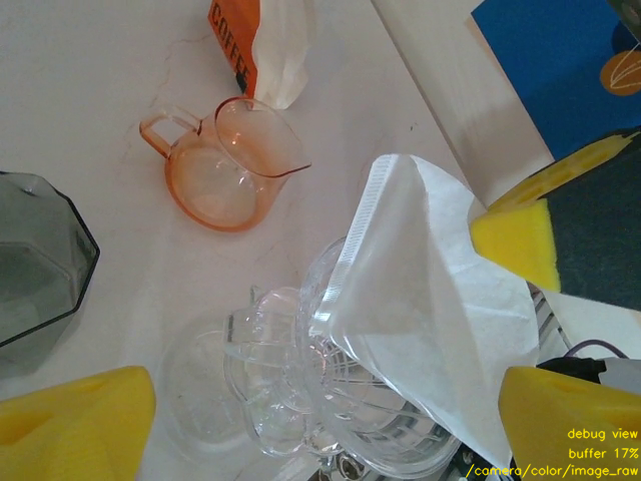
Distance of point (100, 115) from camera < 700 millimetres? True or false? true
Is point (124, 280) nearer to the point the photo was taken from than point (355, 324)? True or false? false
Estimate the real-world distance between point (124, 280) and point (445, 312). 239 millimetres
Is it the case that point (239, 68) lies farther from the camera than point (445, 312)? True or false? true
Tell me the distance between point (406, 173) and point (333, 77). 466 millimetres
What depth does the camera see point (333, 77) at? 571 millimetres
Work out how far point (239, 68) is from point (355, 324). 365 millimetres
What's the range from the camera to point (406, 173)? 155 millimetres
